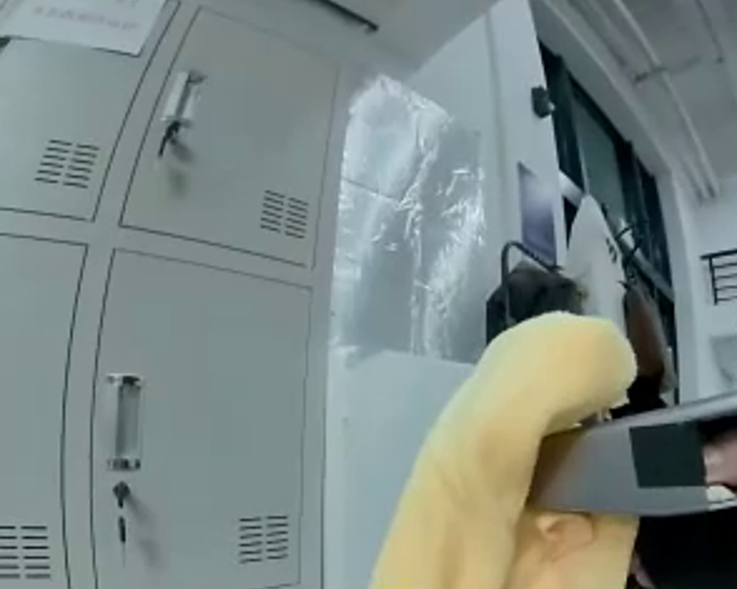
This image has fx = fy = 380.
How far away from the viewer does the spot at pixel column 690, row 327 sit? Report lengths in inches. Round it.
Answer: 145 in
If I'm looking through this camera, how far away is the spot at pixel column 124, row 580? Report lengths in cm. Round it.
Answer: 32 cm
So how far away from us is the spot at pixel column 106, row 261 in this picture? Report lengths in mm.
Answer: 422 mm
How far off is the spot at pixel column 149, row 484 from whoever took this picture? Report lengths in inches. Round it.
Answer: 15 in
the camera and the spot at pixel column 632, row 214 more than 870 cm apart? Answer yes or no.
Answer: No
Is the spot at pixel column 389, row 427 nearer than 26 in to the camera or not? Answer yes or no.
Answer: Yes
